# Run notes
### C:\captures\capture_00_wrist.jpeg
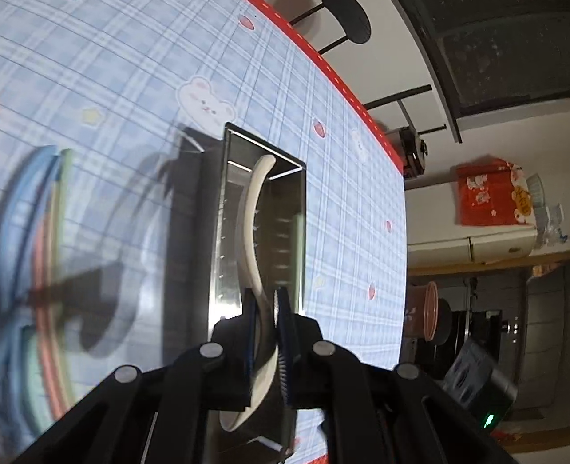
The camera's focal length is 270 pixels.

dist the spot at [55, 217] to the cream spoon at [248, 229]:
0.122 m.
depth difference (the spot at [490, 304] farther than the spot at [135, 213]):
2.644 m.
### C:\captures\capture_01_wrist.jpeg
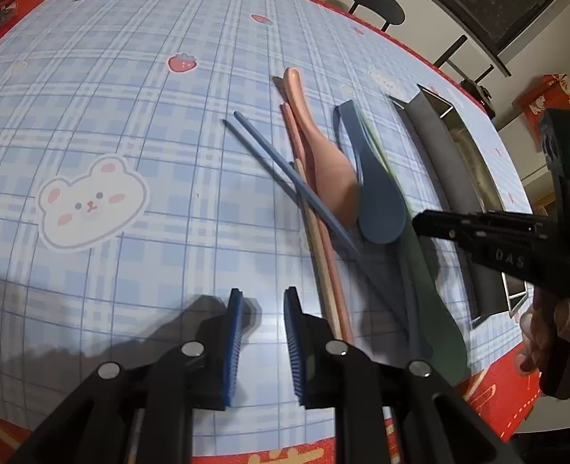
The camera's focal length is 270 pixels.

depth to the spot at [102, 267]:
0.114 m.
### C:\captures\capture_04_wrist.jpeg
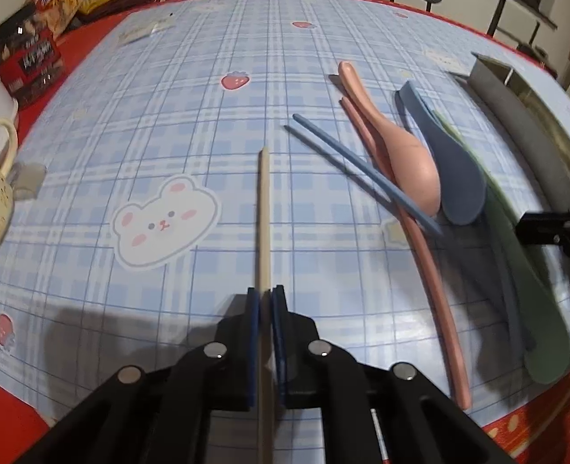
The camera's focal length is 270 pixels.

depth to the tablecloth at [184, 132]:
0.179 m.
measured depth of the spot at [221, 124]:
0.183 m.
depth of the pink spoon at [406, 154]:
0.154 m.
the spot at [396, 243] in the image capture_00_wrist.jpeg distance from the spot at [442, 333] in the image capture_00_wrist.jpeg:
0.905 m.
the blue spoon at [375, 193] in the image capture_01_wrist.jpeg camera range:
0.188 m.
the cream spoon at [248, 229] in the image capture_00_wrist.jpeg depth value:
0.130 m.
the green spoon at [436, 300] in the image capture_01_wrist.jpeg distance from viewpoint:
0.174 m.
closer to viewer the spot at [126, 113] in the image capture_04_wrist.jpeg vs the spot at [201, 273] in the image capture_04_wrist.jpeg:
The spot at [201, 273] in the image capture_04_wrist.jpeg.
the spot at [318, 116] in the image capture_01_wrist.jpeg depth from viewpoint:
0.224 m.
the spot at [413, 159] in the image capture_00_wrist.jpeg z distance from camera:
1.220 m.
